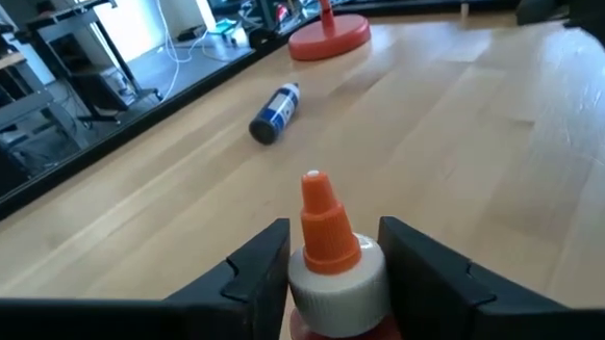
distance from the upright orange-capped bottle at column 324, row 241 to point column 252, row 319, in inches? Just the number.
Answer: 1.2
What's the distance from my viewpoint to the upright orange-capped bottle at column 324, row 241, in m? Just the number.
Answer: 0.087
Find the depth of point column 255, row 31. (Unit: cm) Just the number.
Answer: 69.5
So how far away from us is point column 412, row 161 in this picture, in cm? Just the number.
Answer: 30.2
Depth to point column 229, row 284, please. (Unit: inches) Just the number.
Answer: 2.5
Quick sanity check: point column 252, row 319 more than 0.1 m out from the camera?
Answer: nope
